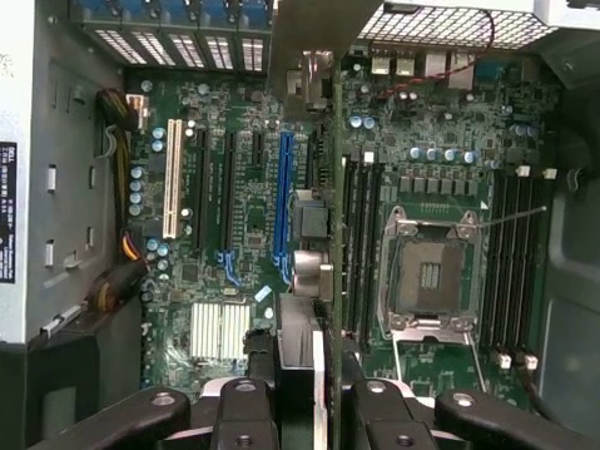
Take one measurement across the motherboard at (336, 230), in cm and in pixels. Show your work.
True size ≈ 30.9 cm
Edge pixels: (137, 230), (546, 230)
Size in the image = 546 − 137 = 409 px
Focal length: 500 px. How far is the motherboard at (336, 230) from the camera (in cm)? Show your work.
Depth = focal length × true size ÷ size in the image = 500 × 30.9 ÷ 409 = 37.8 cm
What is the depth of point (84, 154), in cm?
29.2
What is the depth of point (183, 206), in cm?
36.5
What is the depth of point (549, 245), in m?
0.38
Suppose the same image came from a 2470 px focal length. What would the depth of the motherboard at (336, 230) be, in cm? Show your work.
Depth = focal length × true size ÷ size in the image = 2470 × 30.9 ÷ 409 = 186.6 cm
